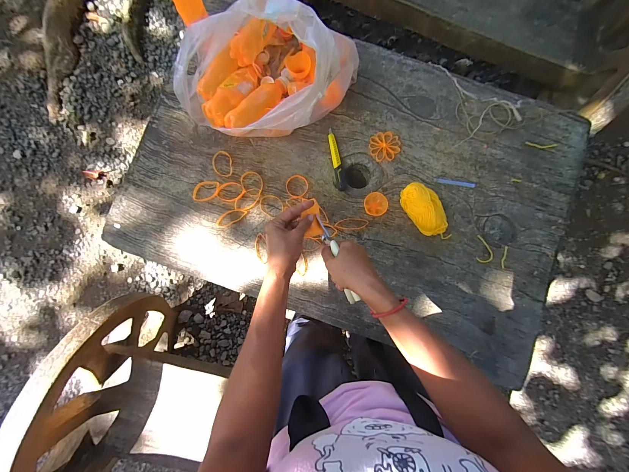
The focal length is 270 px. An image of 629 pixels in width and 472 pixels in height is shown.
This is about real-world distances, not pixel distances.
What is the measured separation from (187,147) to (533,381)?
5.665 feet

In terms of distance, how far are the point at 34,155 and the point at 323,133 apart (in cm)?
161.1

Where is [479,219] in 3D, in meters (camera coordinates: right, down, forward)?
(0.350, -0.034, 0.568)

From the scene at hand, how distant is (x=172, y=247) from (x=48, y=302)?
1.267 meters

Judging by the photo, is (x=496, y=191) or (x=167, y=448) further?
(x=167, y=448)

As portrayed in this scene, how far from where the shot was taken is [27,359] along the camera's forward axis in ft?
4.244

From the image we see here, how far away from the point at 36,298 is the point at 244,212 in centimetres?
143.9

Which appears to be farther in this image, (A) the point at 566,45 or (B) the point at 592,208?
(B) the point at 592,208

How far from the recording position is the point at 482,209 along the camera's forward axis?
57.2cm

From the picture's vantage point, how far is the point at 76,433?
792 millimetres

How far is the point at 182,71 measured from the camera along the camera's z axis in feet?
1.524

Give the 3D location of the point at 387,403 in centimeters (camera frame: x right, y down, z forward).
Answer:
(9.3, 21.4, 34.1)

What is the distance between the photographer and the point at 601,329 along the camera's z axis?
127.2 centimetres

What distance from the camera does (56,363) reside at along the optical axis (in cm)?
68.2

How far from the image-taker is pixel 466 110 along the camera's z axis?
581mm

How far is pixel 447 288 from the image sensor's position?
0.557 meters

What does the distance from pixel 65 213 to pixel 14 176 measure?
305 millimetres

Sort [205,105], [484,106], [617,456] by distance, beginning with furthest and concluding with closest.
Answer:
[617,456] → [484,106] → [205,105]

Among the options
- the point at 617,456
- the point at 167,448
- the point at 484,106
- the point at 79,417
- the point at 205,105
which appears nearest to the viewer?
the point at 205,105

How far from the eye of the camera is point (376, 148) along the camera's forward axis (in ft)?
1.882

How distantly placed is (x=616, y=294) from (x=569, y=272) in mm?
245

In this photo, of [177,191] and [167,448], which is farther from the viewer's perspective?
[167,448]

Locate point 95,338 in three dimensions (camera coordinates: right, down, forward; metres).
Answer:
(-0.631, 0.296, 0.771)
